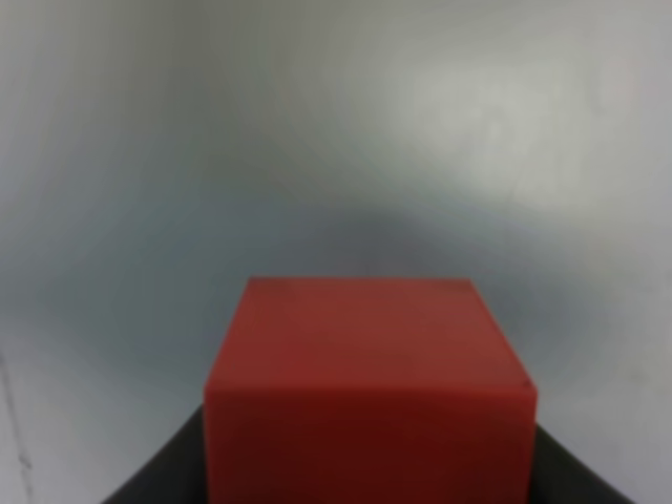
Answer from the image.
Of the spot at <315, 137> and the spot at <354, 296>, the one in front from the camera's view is the spot at <354, 296>.
